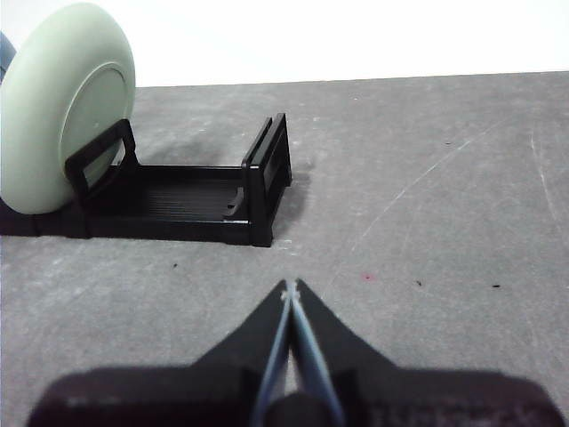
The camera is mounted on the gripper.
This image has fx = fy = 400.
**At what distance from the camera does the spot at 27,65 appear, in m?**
approximately 0.275 m

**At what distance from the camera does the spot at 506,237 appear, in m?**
approximately 0.331 m

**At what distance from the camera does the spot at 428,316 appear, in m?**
approximately 0.269 m

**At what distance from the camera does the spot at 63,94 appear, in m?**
approximately 0.306 m

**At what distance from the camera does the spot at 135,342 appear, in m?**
approximately 0.270 m

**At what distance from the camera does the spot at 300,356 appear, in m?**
approximately 0.106 m

